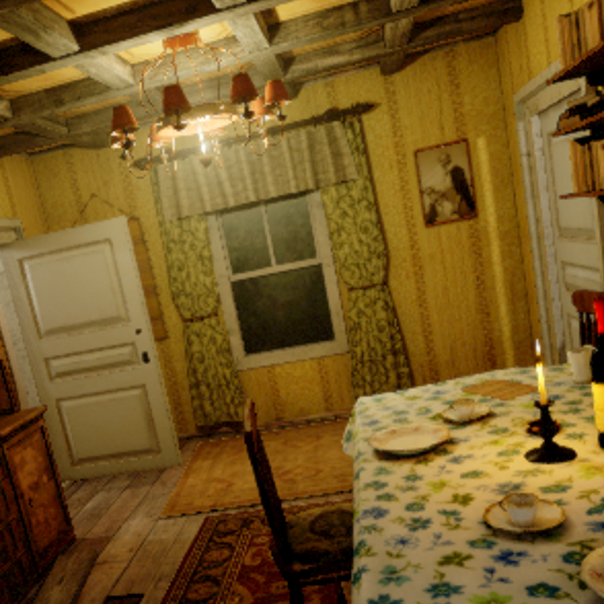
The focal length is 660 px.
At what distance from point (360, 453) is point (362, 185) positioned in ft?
11.7

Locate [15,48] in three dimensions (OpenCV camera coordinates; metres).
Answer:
(-1.46, -1.27, 3.34)

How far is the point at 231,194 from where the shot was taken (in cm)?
575

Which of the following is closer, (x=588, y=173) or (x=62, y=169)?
(x=588, y=173)

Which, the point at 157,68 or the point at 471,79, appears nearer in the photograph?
the point at 157,68

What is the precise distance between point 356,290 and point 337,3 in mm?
2464

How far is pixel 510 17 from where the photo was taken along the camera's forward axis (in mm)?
4771

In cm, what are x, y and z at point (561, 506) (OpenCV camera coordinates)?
(69, 56, 180)

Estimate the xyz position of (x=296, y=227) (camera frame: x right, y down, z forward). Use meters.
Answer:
(-0.07, -0.64, 5.99)

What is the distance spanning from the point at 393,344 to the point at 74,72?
131 inches

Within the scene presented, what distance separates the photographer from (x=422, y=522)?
1.83m

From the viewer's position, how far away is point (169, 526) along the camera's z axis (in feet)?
13.8

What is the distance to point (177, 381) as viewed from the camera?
6149mm

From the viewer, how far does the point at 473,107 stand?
18.7 ft

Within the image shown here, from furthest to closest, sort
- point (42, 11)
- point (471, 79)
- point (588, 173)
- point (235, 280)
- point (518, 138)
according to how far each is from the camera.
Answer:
1. point (235, 280)
2. point (471, 79)
3. point (518, 138)
4. point (588, 173)
5. point (42, 11)

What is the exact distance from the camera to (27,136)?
510 centimetres

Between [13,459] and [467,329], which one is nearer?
[13,459]

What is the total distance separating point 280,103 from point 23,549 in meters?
2.97

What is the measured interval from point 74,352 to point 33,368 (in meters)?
0.41

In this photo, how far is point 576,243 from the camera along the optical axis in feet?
14.7

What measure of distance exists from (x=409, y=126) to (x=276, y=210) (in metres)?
1.30

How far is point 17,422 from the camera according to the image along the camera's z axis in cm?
379

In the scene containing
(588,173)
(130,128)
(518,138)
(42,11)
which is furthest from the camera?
(518,138)
